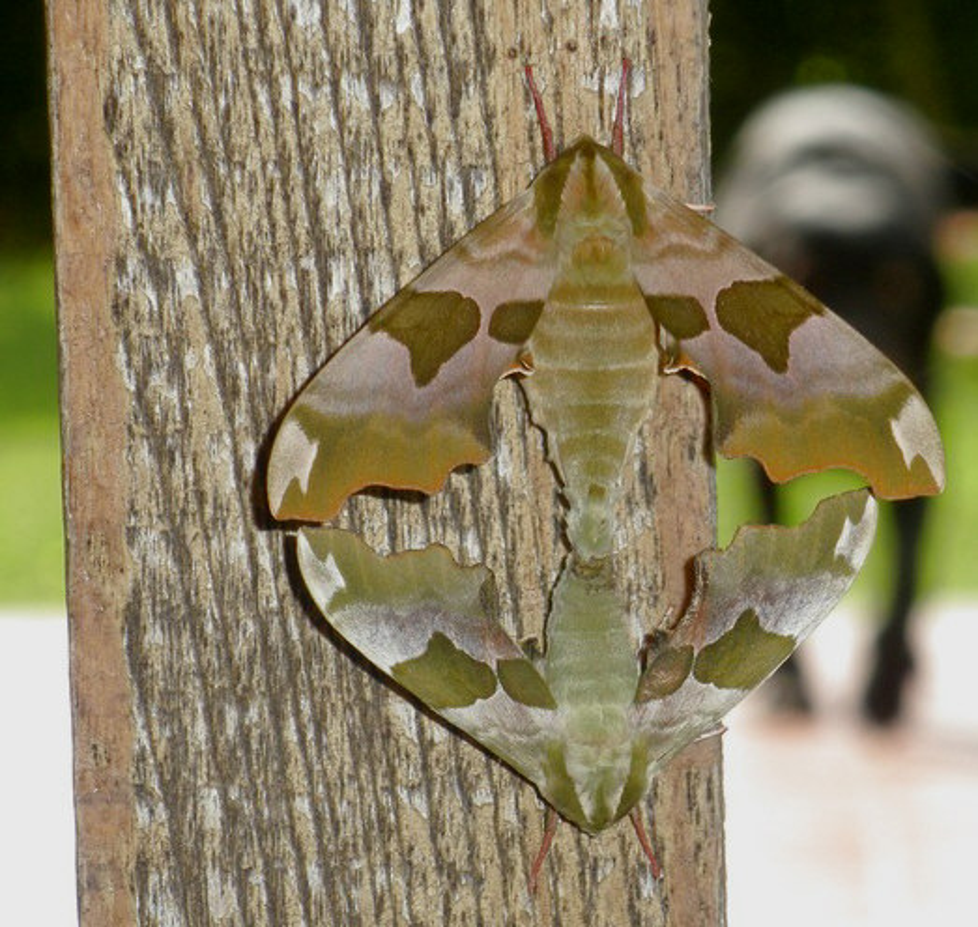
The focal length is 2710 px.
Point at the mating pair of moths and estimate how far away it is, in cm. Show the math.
Pixel: (593, 395)
Edges: (470, 731), (711, 227)
Size in pixels = √((711 − 470)² + (731 − 227)²) = 559 px
Real size ≈ 5.1 cm
Distance = focal length × real size / size in pixels = 2710 × 5.1 / 559 = 24.7 cm
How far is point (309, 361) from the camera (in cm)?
25.4
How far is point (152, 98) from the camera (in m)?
0.249
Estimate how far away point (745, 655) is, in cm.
24.9
